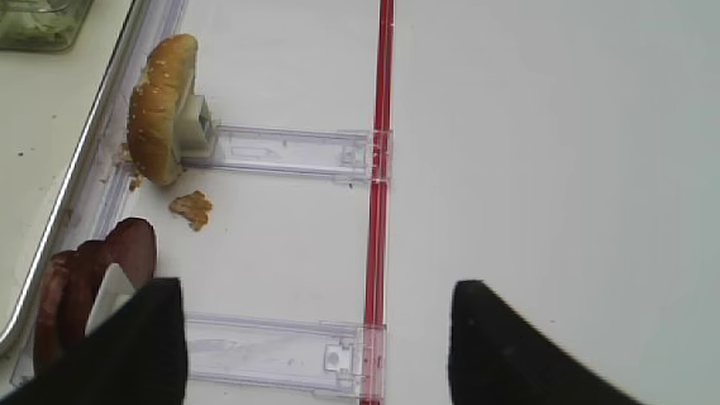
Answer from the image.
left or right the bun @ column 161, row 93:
Left.
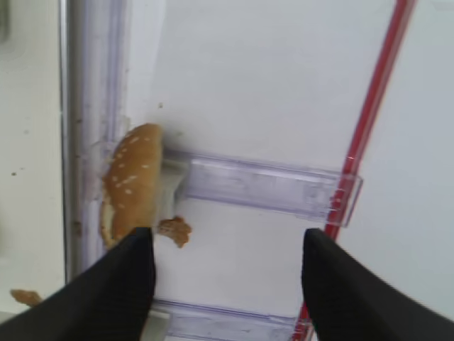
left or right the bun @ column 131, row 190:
Left.
